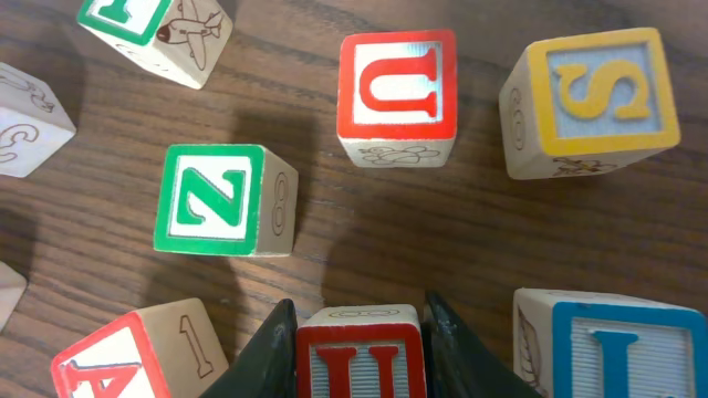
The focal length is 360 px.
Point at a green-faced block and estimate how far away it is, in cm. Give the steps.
Pixel: (229, 182)
Edges: (223, 254), (229, 145)
Size in pixels = sqrt((229 - 223)^2 + (254 - 145)^2) = 109 px
Real size: about 2.9 cm
Depth = focal length * real size / size in pixels = 360 * 2.9 / 109 = 9.6 cm
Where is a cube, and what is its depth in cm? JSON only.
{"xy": [589, 111], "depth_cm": 8.4}
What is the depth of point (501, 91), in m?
0.113
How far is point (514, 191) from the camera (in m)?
0.113
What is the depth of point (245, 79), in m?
0.134
